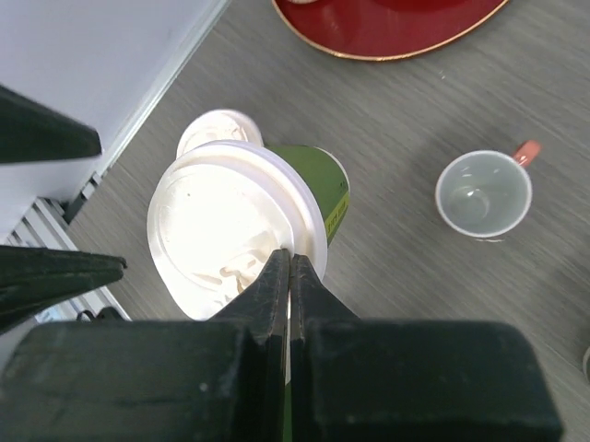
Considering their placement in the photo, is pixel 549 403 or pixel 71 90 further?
pixel 71 90

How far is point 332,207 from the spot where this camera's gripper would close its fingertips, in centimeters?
7.0

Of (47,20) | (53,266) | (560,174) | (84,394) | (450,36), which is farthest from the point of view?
(47,20)

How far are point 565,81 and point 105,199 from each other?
1.858ft

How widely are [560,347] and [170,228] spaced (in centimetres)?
36.2

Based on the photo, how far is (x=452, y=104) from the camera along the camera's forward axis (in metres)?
0.37

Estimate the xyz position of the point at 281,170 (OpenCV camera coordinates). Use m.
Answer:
(-0.006, -0.020, 0.144)

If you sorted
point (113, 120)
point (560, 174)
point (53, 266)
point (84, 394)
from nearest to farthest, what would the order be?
point (84, 394) → point (53, 266) → point (560, 174) → point (113, 120)

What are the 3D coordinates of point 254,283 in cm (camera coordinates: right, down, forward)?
(-1.2, 1.9, 10.8)

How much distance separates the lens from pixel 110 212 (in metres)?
0.51

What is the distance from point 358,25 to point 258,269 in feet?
1.18

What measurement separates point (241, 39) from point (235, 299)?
1.460 feet

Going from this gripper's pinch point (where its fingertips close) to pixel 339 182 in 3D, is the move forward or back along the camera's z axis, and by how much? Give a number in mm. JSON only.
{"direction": "forward", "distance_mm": 113}

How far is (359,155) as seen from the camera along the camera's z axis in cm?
40.1

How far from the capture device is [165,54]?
1.646 ft

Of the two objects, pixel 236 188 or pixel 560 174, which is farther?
pixel 560 174

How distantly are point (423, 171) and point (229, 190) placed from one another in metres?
0.29

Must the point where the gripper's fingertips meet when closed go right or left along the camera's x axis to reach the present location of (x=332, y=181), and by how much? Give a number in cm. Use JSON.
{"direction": "right", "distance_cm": 2.6}

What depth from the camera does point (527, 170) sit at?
347 millimetres

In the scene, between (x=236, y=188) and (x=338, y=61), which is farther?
(x=338, y=61)

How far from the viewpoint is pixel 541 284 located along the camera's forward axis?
338 mm

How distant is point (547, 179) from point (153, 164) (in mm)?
460

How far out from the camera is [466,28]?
1.190 feet

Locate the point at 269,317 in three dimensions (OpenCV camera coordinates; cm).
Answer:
(-0.6, 2.2, 8.2)

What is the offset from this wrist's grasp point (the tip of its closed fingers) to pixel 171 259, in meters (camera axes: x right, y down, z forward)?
(-0.057, 0.001, 0.023)

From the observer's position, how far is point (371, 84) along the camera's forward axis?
1.315 feet

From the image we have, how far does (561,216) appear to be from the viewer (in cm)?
33.6
